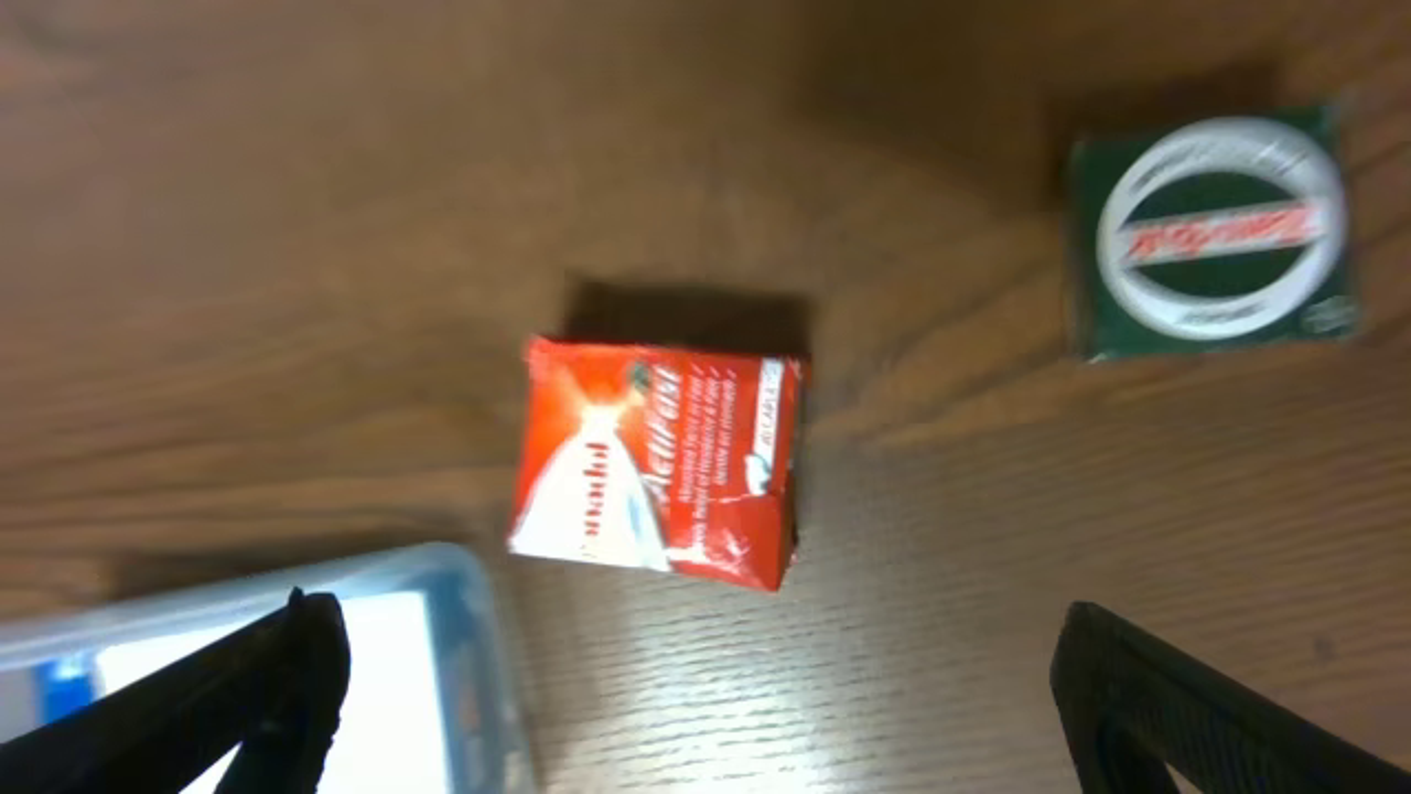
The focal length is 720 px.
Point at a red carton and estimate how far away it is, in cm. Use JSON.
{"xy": [658, 437], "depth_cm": 21.4}
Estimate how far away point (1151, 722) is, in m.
0.076
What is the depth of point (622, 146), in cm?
24.7
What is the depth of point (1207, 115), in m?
0.210
